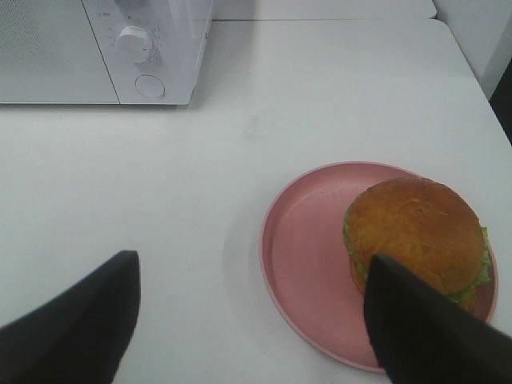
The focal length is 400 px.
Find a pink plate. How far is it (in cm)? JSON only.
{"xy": [315, 295], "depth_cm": 35.2}
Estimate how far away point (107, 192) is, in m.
0.45
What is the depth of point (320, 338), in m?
0.33
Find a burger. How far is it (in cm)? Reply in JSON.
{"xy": [413, 220], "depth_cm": 28.6}
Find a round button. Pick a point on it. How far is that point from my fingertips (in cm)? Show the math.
Where the fingertips would meet: pixel (256, 281), depth: about 12.0 cm
Round button: pixel (150, 86), depth: about 50.1 cm
Forward = object depth - fingertip depth = 50.1 - 12.0 = 38.1 cm
Right of the fingertips: about -13.3 cm
Down from the fingertips: about -14.5 cm
Total distance = sqrt(forward^2 + right^2 + down^2) = sqrt(38.1^2 + (-13.3)^2 + (-14.5)^2) = 42.9 cm
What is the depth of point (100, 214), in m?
0.43
